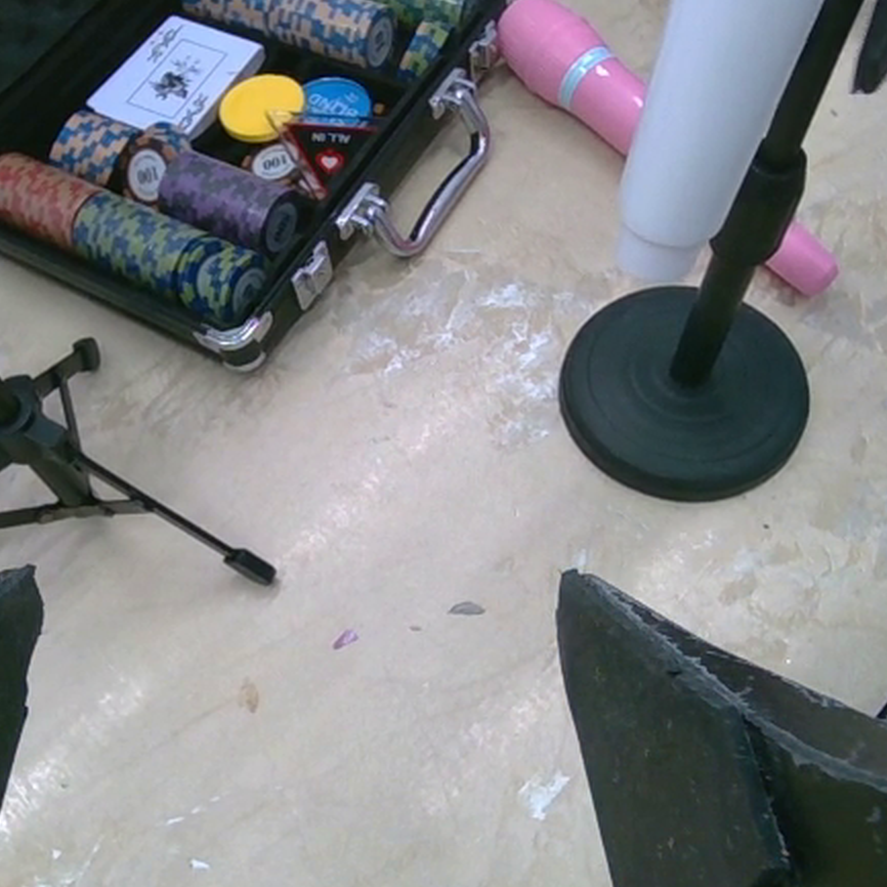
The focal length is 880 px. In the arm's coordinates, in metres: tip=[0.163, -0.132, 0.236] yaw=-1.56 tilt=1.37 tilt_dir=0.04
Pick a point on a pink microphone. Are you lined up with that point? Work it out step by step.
Pink microphone: at (570, 70)
Going straight down, the gripper lands at: (400, 791)
Gap right in the image ~ 0.108 m
Gap up in the image ~ 0.356 m
Image right, in the arm's axes = (cos(yaw), sin(yaw)) = (cos(-1.56), sin(-1.56)) = (0.011, -1.000)
Image up, in the arm's axes = (-sin(yaw), cos(yaw)) = (1.000, 0.011)
Move = gap right * image right + gap up * image up = 0.108 * (0.011, -1.000) + 0.356 * (1.000, 0.011) = (0.357, -0.104) m
Target = tip + move = (0.163, -0.132) + (0.357, -0.104) = (0.520, -0.236) m
Length of the move = sqrt(0.357**2 + (-0.104)**2) = 0.372 m
Lined up (within 0.02 m)? 0.372 >= 0.02, so no
